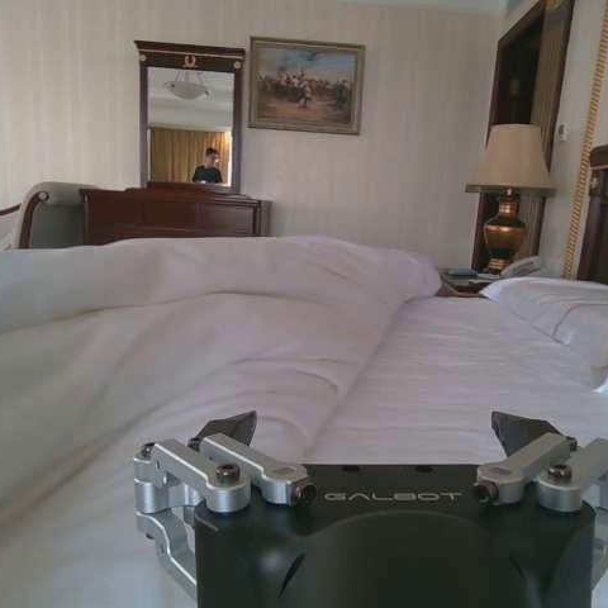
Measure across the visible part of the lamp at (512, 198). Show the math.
Physical size ≈ 58.0 cm
Endpoints: (495, 125), (523, 241)
Size in pixels = √((523 - 495)² + (241 - 125)²) = 119 px
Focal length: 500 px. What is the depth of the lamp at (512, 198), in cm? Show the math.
Depth = focal length × physical size / size in pixels = 500 × 58.0 / 119 = 243.7 cm
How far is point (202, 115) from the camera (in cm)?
349.4
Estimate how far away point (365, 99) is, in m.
3.55
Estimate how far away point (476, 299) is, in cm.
182.5
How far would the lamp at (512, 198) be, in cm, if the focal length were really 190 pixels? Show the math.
Depth = focal length × physical size / size in pixels = 190 × 58.0 / 119 = 92.6 cm
